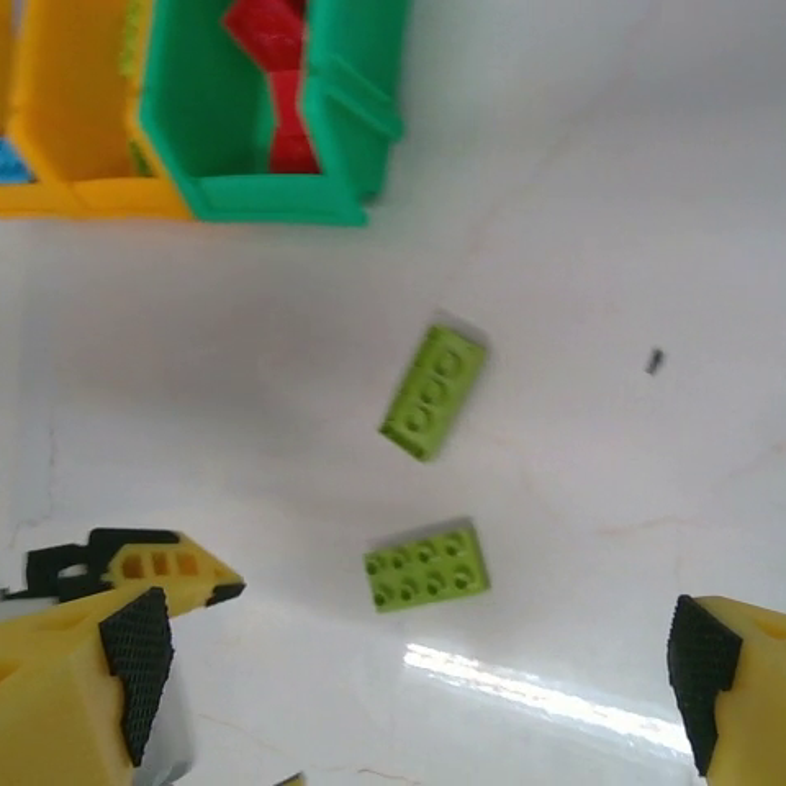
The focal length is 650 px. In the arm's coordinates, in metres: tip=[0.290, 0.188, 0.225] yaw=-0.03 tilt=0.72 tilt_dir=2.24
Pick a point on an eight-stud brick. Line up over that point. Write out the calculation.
Eight-stud brick: at (428, 569)
Where the gripper would land: (658, 499)
Offset right in the picture: about -0.108 m
Offset up in the picture: about -0.039 m
Picture right, in the arm's axes = (cos(yaw), sin(yaw)) = (cos(-0.03), sin(-0.03)) = (1.000, -0.030)
Picture up, in the arm's axes = (-sin(yaw), cos(yaw)) = (0.030, 1.000)
Move = offset right * picture right + offset up * picture up = -0.108 * (1.000, -0.030) + (-0.039) * (0.030, 1.000) = (-0.109, -0.036) m
New position = tip + move = (0.290, 0.188) + (-0.109, -0.036) = (0.181, 0.152) m
Distance to move = sqrt((-0.109)^2 + (-0.036)^2) = 0.115 m
Lined up to begin with (within 0.02 m)? 0.115 >= 0.02, so no
